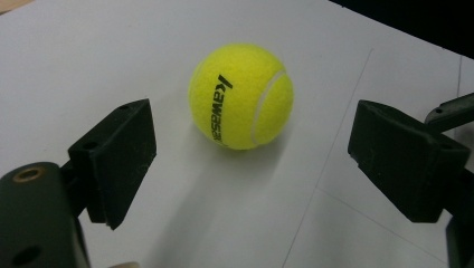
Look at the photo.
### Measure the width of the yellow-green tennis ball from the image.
~6.1 centimeters

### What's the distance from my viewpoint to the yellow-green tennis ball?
~12.7 centimeters

